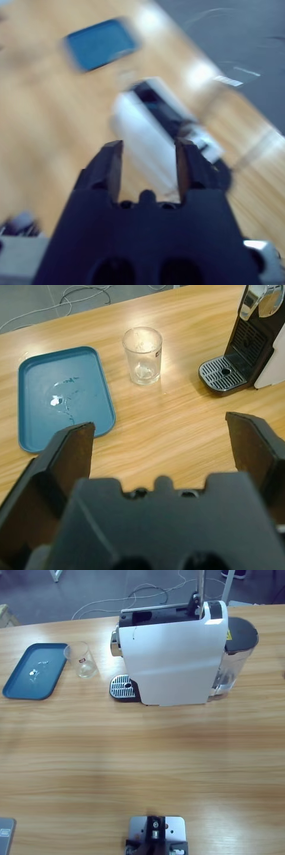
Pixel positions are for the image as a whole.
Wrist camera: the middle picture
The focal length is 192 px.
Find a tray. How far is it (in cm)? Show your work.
Location: (63, 396)
Edge pixels: (17, 409), (107, 385)
Apparent span = √((107 − 17)² + (409 − 385)²) = 93 px
Real span ≈ 17.5 cm
Distance from the camera = focal length × real span / apparent span = 192 × 17.5 / 93 = 36.1 cm
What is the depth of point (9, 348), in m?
0.449
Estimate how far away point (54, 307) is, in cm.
176.0
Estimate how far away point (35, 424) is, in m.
0.361
